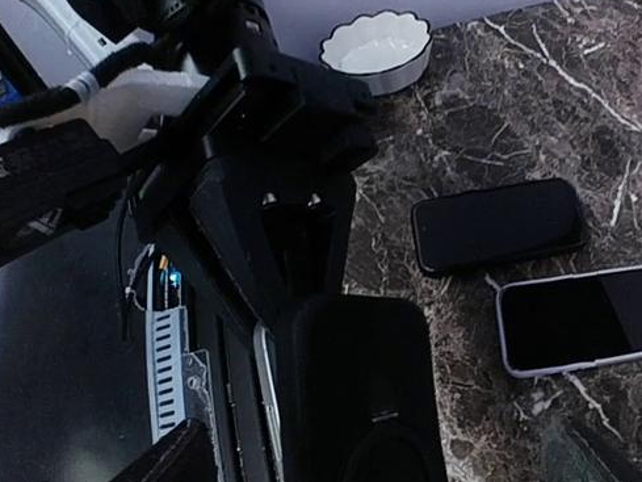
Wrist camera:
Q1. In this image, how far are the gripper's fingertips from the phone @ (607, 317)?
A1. Close to 282 millimetres.

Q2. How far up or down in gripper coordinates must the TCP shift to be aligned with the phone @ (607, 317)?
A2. The gripper should go 115 millimetres down.

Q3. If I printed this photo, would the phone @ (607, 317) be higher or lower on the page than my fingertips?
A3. In the photo, the phone @ (607, 317) appears higher than the fingertips.

